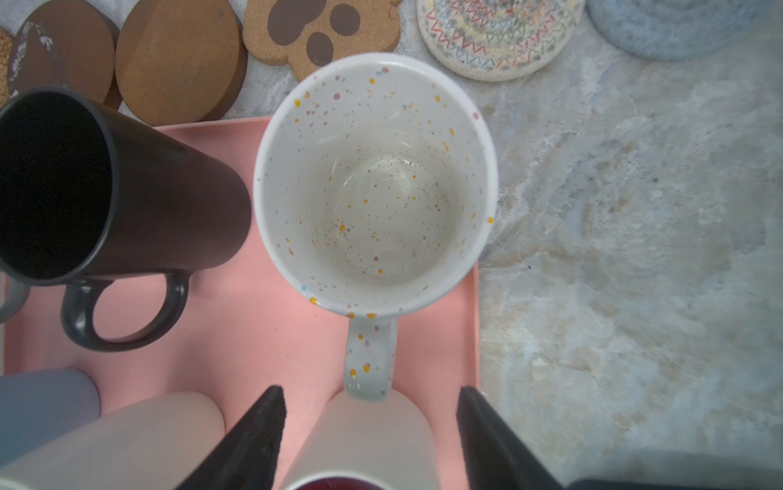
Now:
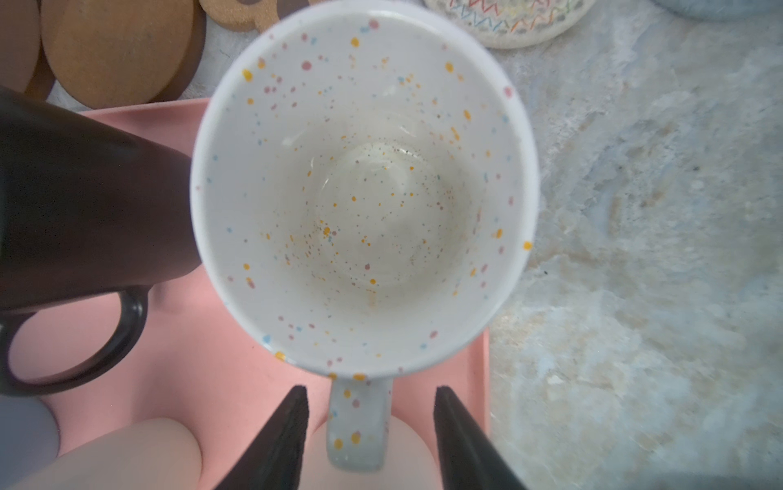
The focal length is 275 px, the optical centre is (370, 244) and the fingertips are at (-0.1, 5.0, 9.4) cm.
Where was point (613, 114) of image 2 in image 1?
[584, 134]
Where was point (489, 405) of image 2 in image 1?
[480, 384]
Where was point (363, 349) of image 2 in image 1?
[373, 300]
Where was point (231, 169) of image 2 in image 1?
[279, 168]
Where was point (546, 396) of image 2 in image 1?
[532, 377]
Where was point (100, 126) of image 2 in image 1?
[164, 136]
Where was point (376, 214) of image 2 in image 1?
[384, 214]
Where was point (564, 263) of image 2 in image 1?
[545, 259]
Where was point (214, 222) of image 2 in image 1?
[267, 205]
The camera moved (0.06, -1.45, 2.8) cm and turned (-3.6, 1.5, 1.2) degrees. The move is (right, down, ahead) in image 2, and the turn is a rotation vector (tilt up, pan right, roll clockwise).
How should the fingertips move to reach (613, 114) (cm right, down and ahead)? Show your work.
Same point in image 1: (584, 134)
Lens distortion: small
Without the rotation = (584, 134) rotated by (3.6, -1.5, -1.2) degrees = (576, 111)
Shift in x = 576 - 613 = -37 px
Pixels from centre = 576 - 370 = 206 px
Depth = (focal length * move right - pixels from centre * move ahead) / shift = (275 * 0.06 - 206 * 2.8) / (-37) = (16.5 - 576.8) / (-37) = -560.3 / (-37) = 15.1 cm
Right of the camera ≈ 13.4 cm
Down from the camera ≈ -6.7 cm
From the fingertips = (right, down, depth) - fingertips = (13.4, -6.7, 15.1) - (-0.1, 5.0, 9.4) = (13.5, -11.7, 5.7) cm
Between the fingers? no
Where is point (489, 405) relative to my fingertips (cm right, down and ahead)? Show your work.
Same point in image 1: (480, 384)
Lens distortion: small
Without the rotation = (480, 384) rotated by (3.6, -1.5, -1.2) degrees = (471, 359)
Shift in y = 359 - 405 = -46 px
Pixels from centre = 359 - 244 = 115 px
Depth = (focal length * move down - pixels from centre * move ahead) / shift = (275 * (-1.45) - 115 * 2.8) / (-46) = (-398.75 - 322) / (-46) = -720.75 / (-46) = 15.7 cm
Right of the camera ≈ 6.8 cm
Down from the camera ≈ 8.6 cm
From the fingertips = (right, down, depth) - fingertips = (6.8, 8.6, 15.7) - (-0.1, 5.0, 9.4) = (6.9, 3.6, 6.3) cm
Between the fingers? no
